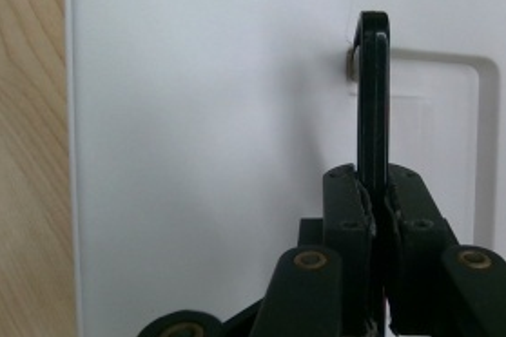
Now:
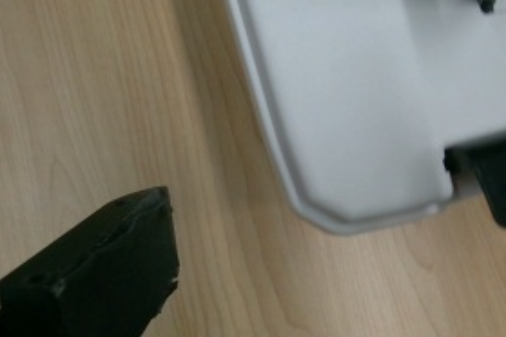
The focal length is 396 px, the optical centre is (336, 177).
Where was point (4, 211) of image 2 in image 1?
out of view
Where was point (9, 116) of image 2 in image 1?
out of view
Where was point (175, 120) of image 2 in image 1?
out of view
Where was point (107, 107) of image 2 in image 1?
out of view
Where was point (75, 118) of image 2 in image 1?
out of view
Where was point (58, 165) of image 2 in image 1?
out of view
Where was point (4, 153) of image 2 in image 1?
out of view
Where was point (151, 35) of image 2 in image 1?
out of view
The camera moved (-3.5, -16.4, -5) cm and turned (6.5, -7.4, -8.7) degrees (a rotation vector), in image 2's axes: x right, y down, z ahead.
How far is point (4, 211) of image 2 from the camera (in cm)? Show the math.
Same point in image 1: out of view, so can't triangulate
Estimated depth: about 24.1 cm
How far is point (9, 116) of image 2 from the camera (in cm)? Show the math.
Same point in image 1: out of view, so can't triangulate
Estimated depth: about 24.5 cm
